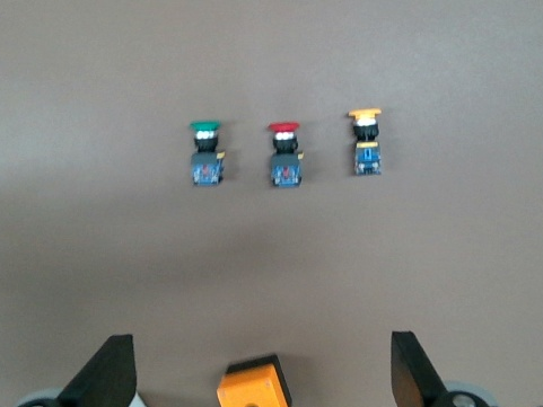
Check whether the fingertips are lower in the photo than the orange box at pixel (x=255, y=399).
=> No
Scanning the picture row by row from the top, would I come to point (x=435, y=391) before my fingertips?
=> No
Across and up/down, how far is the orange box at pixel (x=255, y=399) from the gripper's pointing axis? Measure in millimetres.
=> Left by 31 mm / down by 254 mm
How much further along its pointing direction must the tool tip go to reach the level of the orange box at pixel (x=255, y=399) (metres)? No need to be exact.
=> Roughly 0.35 m
